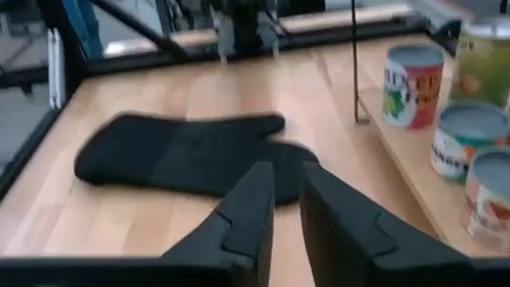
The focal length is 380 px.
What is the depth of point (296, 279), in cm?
35.1
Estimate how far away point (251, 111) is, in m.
0.611
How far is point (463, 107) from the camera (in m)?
0.382
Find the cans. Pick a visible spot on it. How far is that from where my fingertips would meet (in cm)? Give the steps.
Where the fingertips would meet: at (290, 185), depth: about 10.9 cm
Cans: at (490, 131), depth: about 34.6 cm
Ahead = object depth - fingertip depth = 34.6 - 10.9 = 23.7 cm
Right of the fingertips: about 20.5 cm
Down from the fingertips: about -0.8 cm
Distance = sqrt(ahead^2 + right^2 + down^2) = sqrt(23.7^2 + 20.5^2 + (-0.8)^2) = 31.3 cm
